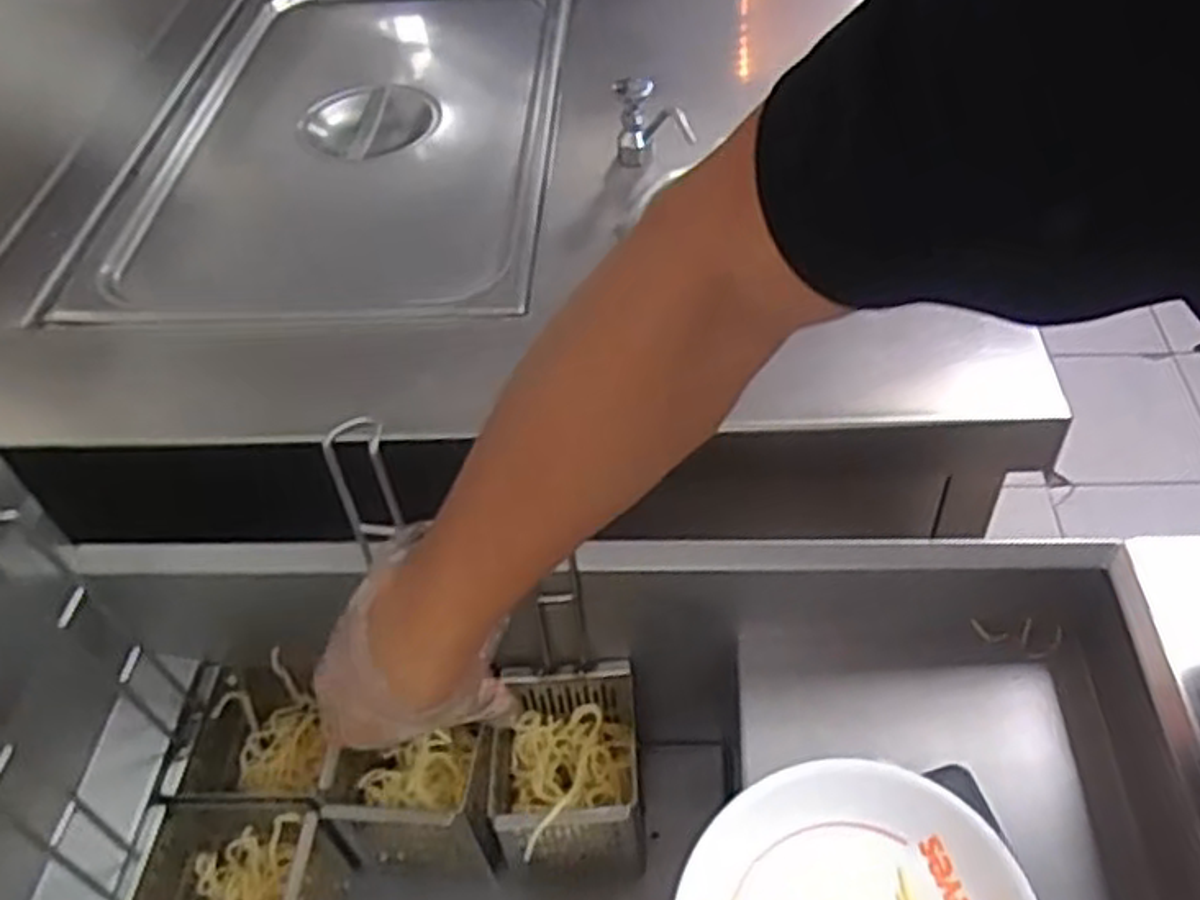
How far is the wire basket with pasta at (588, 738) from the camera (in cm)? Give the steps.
Edges: (571, 558), (569, 874)
Physical size ≈ 21.1 cm
Size in the image = √((571 − 569)² + (874 − 558)²) = 316 px
Focal length ≈ 990 px
Depth = focal length × physical size ÷ size in the image = 990 × 21.1 ÷ 316 = 66.1 cm
